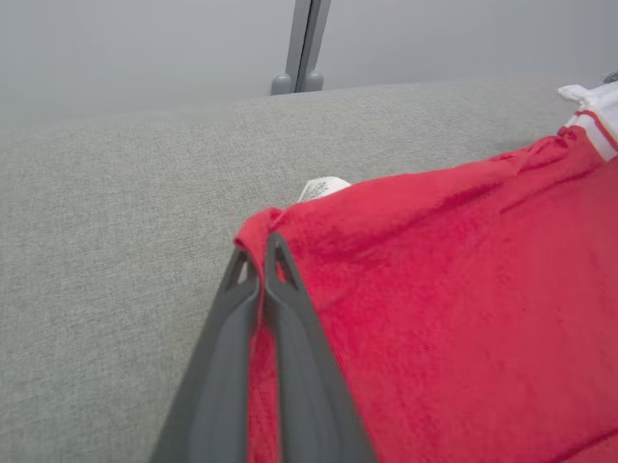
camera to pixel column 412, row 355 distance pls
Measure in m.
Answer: I'd say 0.167m.
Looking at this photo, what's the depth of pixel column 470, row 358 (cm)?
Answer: It's about 17.2cm away.
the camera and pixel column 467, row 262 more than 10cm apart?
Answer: yes
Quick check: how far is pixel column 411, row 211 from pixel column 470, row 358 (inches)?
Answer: 3.3in or so.
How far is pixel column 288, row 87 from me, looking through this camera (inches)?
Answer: Roughly 23.9in from the viewpoint.
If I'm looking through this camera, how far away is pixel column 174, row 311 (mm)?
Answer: The camera is 156mm from pixel column 174, row 311.
